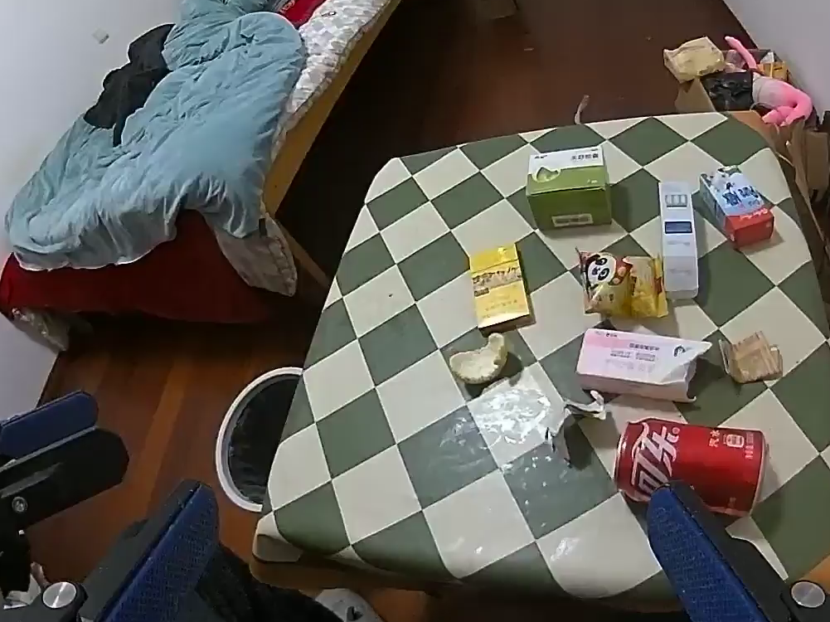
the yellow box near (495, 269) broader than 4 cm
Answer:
yes
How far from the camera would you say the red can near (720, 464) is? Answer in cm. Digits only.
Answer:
30.9
